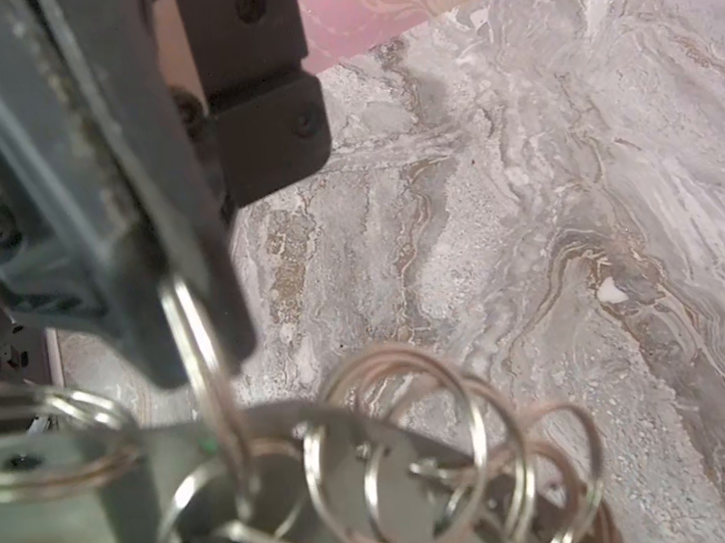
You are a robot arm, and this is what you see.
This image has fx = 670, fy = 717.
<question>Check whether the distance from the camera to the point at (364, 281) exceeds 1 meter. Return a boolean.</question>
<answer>false</answer>
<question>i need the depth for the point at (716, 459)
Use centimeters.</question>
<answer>about 40.7 centimeters</answer>
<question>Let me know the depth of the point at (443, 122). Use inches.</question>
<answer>about 24.7 inches</answer>
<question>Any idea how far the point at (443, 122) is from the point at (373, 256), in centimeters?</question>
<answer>about 15.8 centimeters</answer>
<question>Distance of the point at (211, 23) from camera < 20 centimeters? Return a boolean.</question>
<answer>true</answer>
